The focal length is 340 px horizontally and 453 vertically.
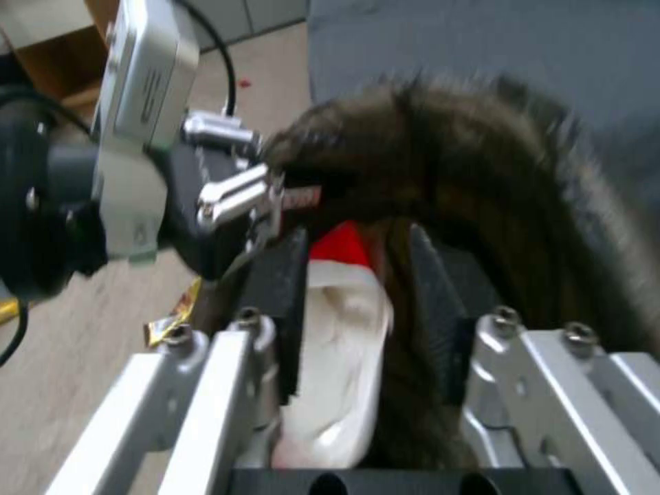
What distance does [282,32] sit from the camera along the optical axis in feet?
5.364

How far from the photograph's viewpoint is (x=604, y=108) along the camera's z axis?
1.326 feet

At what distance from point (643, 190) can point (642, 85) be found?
0.099m

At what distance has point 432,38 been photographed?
1.918 ft

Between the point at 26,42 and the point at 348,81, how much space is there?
5.037 ft

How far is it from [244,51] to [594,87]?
4.983ft

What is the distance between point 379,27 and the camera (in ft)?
2.150

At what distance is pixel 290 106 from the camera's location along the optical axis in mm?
1212

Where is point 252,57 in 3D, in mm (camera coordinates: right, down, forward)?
(-364, -661, 1548)

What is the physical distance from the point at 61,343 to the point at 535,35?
1.089m

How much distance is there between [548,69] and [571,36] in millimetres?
81

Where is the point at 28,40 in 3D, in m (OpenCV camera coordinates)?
(-1.218, -0.627, 1.347)

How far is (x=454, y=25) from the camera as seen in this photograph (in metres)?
0.592

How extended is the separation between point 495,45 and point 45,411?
99.9 centimetres

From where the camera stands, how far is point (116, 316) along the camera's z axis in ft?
2.598

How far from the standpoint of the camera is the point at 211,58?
1699 mm

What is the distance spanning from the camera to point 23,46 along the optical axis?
1358mm

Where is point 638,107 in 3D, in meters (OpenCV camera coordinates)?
(0.362, -0.125, 0.396)
